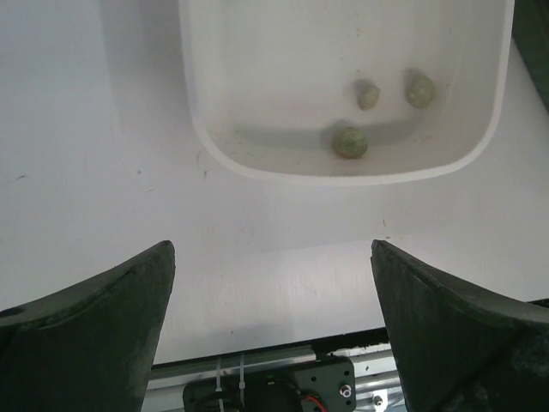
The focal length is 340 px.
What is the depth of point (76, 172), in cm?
33.1
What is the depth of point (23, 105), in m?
0.316
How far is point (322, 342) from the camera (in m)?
0.396
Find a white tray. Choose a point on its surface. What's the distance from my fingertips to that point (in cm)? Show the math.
Where the fingertips would meet: at (272, 248), depth ≈ 14.9 cm
White tray: at (275, 69), depth ≈ 34.0 cm
Ahead = object depth − fingertip depth = 34.0 − 14.9 = 19.1 cm
Right of the fingertips ≈ 0.1 cm
Down from the fingertips ≈ -15.9 cm
Total distance = √(ahead² + right² + down²) = √(19.1² + 0.1² + (-15.9)²) = 24.9 cm
